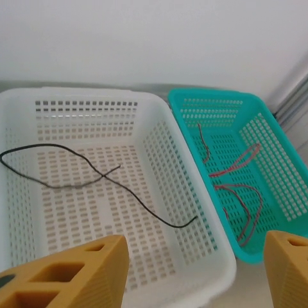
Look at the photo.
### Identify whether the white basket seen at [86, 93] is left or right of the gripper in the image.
To center on the white basket seen at [86, 93], the arm must translate left.

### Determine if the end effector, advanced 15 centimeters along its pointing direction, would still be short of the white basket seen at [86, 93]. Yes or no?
yes

